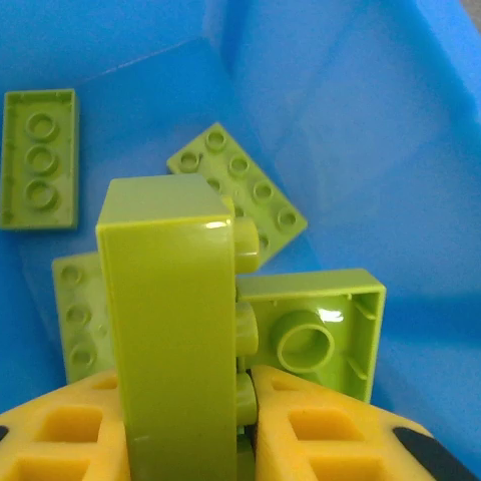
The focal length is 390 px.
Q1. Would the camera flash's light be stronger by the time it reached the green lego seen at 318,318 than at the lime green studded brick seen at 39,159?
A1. yes

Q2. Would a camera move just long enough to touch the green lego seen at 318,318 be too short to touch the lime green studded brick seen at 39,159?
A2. yes

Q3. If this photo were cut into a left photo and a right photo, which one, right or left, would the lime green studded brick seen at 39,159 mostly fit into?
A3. left

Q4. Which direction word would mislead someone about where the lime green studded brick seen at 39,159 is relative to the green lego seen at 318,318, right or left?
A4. right

